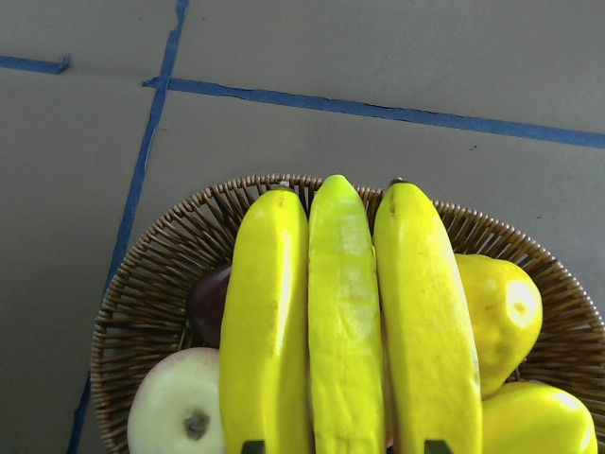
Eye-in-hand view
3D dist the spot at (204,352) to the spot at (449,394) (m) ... 0.139
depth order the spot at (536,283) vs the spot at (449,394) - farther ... spot at (536,283)
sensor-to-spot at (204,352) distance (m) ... 0.237
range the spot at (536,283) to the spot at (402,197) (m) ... 0.130
